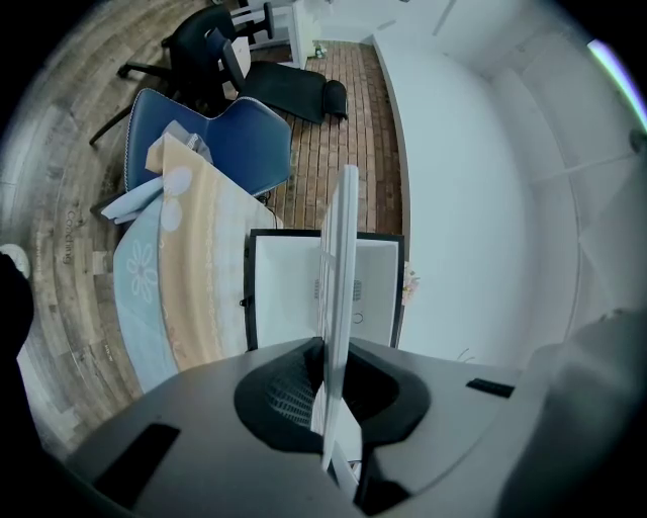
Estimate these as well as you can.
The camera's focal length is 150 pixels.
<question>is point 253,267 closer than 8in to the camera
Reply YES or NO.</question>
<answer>NO</answer>
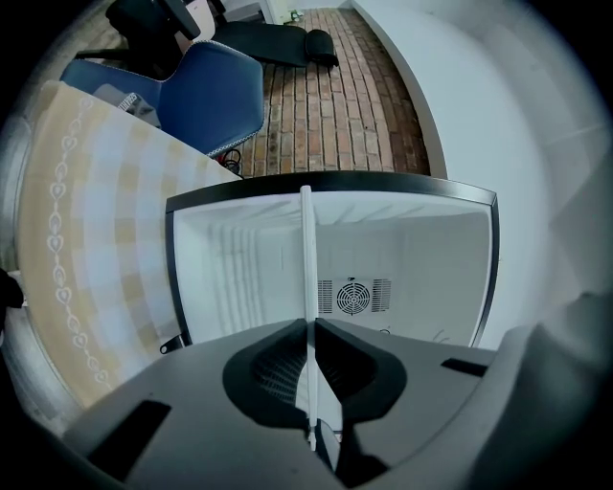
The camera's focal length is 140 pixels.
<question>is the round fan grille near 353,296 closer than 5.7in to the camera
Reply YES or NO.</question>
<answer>NO</answer>
